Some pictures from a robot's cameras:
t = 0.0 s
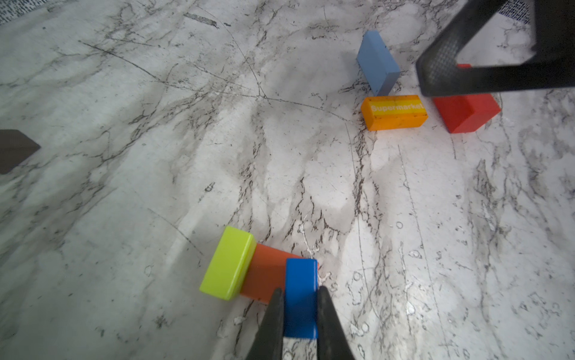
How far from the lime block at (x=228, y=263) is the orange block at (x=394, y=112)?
0.186 m

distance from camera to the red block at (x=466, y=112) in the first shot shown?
0.187 m

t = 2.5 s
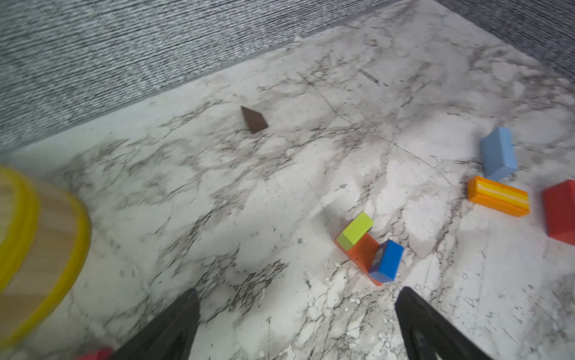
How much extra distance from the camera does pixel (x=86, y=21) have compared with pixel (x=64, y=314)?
0.067 m

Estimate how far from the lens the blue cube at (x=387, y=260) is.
0.175 m

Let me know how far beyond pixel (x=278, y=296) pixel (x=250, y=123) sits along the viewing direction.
0.071 m

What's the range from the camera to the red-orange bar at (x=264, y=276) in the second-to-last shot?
0.123 m

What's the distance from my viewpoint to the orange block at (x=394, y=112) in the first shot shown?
0.191 m

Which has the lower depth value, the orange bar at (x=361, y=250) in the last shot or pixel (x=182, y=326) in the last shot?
pixel (x=182, y=326) in the last shot

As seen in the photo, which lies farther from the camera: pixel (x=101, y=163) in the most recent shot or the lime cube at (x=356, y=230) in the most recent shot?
pixel (x=101, y=163) in the most recent shot

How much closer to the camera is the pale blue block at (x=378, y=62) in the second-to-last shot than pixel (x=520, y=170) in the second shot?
0.066 m

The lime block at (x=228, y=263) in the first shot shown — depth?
0.097 m

